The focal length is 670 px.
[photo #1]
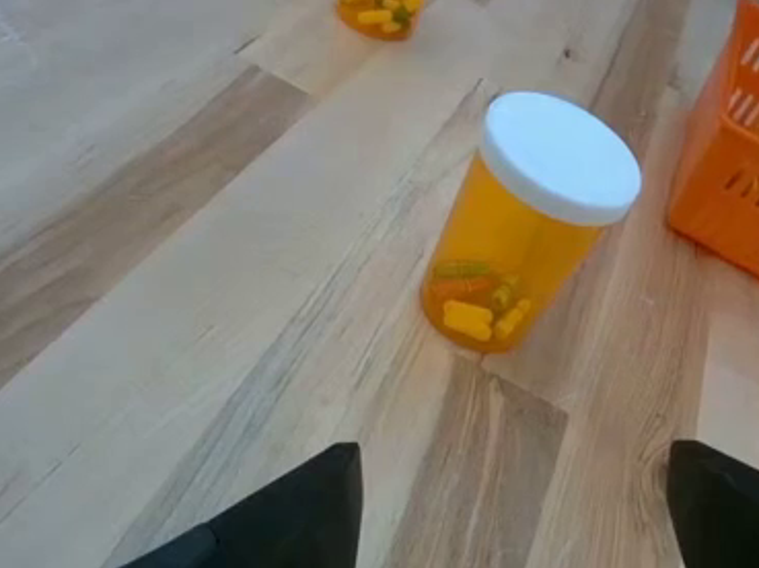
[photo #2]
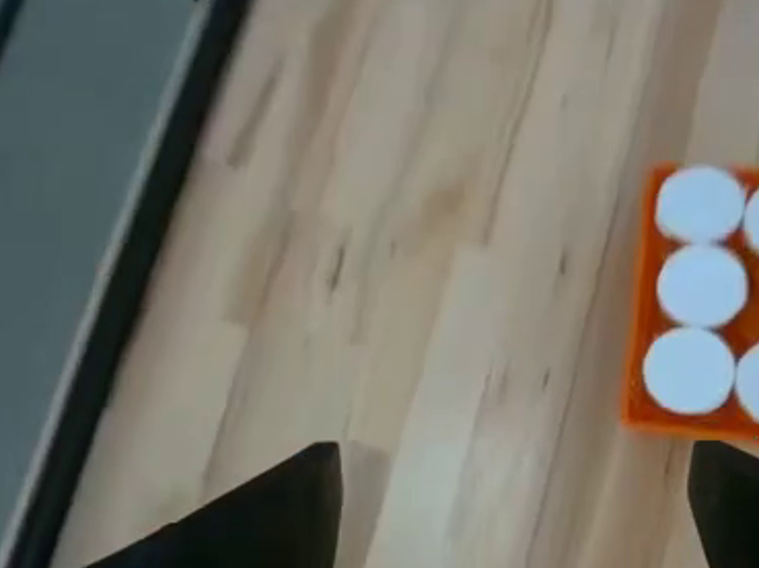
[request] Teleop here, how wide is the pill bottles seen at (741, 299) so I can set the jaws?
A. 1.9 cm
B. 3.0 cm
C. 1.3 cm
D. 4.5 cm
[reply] D
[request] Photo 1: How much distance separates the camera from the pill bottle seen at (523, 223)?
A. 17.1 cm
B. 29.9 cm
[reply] A
